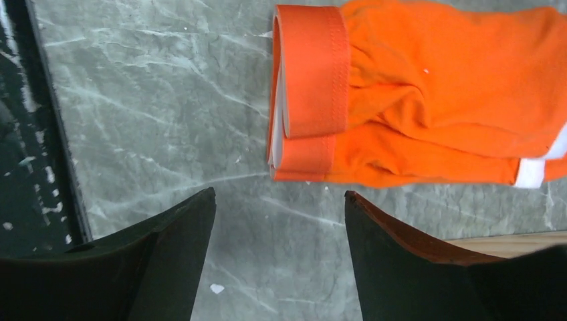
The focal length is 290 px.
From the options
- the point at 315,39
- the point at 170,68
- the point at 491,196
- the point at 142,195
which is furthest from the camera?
the point at 491,196

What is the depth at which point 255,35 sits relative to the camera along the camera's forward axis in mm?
149

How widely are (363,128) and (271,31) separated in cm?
7.1

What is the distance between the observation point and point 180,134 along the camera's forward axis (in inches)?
6.38

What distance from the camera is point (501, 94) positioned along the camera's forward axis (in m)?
0.16

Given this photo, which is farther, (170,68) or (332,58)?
(170,68)

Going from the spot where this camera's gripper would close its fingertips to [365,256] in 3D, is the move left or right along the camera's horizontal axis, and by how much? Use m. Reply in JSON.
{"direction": "right", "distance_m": 0.033}

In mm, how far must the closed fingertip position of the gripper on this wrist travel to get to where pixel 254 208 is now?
46

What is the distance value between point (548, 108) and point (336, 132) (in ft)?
0.42

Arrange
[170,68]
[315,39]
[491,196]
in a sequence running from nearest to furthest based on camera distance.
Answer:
[315,39], [170,68], [491,196]

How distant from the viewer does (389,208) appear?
0.21m

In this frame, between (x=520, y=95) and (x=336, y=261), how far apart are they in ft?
0.52

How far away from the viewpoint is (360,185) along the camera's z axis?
0.20m

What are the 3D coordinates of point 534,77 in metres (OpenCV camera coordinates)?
(0.136, -0.045, 0.159)

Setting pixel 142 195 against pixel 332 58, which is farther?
pixel 142 195

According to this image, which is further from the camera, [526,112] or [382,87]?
[526,112]

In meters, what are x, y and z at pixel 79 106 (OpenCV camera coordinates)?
(-0.107, -0.027, 0.147)

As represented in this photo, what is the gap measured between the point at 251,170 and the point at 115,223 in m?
0.09

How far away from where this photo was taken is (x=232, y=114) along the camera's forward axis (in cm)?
16.3

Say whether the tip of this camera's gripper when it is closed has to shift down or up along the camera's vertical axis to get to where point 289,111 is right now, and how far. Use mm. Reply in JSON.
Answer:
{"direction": "up", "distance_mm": 40}

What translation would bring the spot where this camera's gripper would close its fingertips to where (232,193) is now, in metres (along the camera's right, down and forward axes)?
(-0.030, 0.003, 0.033)

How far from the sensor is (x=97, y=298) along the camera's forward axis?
0.195 feet

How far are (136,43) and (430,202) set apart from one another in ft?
0.71

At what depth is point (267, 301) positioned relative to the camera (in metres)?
0.23

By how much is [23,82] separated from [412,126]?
0.20m

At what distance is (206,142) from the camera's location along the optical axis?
0.547ft

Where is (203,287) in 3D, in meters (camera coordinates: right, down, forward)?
(-0.061, 0.093, 0.208)
